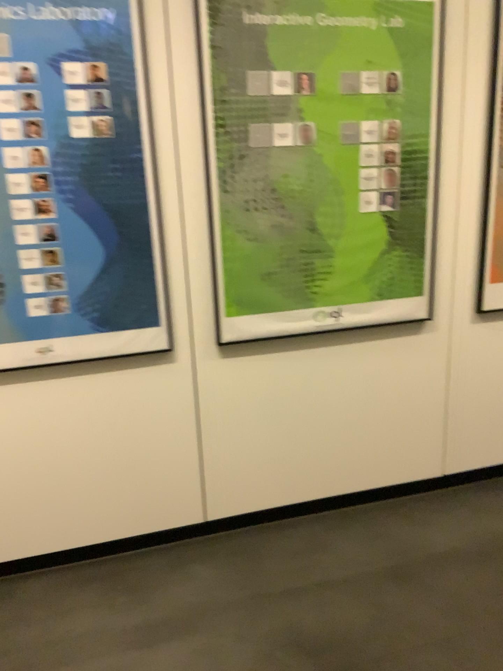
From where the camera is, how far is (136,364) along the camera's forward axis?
2105 mm

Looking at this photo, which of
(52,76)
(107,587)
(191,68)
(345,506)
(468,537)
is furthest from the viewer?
(345,506)

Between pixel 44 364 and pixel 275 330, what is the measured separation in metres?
0.86

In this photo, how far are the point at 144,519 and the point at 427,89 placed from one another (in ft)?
6.61

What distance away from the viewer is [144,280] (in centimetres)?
202

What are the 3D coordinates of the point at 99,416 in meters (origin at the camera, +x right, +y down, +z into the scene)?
(-0.57, 0.33, 2.12)

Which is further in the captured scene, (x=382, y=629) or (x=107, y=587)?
(x=107, y=587)

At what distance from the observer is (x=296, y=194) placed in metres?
2.08

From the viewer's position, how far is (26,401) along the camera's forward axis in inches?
80.0

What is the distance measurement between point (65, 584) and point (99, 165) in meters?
1.55

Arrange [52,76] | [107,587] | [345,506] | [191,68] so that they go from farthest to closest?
[345,506]
[107,587]
[191,68]
[52,76]

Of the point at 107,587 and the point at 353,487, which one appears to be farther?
the point at 353,487

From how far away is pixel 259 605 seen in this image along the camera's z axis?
1967mm

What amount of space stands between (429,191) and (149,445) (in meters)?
1.50

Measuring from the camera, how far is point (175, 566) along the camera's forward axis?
7.17 feet

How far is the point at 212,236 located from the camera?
2053mm

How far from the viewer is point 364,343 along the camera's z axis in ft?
7.71

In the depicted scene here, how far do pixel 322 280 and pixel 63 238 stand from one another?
97 centimetres

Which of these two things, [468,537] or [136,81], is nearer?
[136,81]

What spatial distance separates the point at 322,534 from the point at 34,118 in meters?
1.90

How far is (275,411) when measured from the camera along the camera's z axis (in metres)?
2.32

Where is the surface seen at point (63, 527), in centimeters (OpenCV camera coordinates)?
(-73, 78, 219)

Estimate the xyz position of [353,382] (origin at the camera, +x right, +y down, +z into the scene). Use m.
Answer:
(0.44, 0.23, 2.38)
